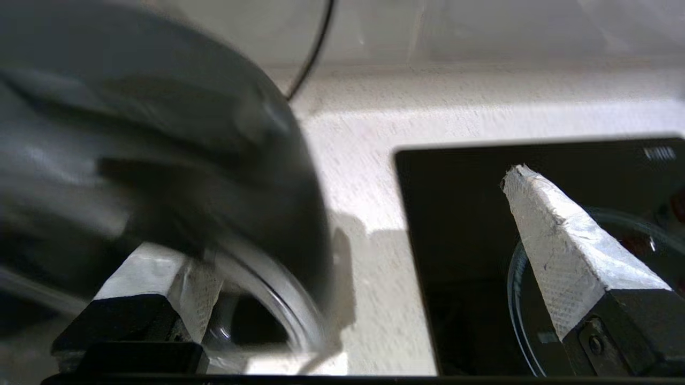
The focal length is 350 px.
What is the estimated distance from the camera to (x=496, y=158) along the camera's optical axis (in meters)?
0.338

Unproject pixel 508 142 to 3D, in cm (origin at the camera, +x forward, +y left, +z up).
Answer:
(34.9, -16.6, 5.4)

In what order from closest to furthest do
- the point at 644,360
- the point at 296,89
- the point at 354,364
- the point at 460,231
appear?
1. the point at 644,360
2. the point at 354,364
3. the point at 460,231
4. the point at 296,89

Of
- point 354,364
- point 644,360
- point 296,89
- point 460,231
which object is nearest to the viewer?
point 644,360

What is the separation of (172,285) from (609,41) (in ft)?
1.446

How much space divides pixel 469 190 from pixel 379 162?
0.086 meters

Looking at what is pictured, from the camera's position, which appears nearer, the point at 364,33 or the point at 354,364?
the point at 354,364

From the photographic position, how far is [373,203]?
0.308 m

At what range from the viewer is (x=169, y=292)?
0.261 feet

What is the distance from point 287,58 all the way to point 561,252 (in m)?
0.294

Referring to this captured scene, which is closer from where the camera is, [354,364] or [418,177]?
[354,364]

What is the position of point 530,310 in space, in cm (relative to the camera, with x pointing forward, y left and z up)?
(26.2, -14.2, -8.7)

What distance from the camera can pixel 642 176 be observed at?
33.7cm

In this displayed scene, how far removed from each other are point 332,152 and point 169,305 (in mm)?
266

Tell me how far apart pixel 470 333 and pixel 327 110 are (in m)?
0.243

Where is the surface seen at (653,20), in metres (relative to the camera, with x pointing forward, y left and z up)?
(0.330, -0.296, 0.168)

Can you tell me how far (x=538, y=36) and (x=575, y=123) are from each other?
106 millimetres

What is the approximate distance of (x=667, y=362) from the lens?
61 mm

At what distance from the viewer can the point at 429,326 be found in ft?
0.833

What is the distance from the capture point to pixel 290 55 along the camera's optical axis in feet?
1.053

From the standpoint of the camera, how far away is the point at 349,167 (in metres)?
0.327

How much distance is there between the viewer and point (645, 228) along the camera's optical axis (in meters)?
0.306

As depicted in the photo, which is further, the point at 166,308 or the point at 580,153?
the point at 580,153
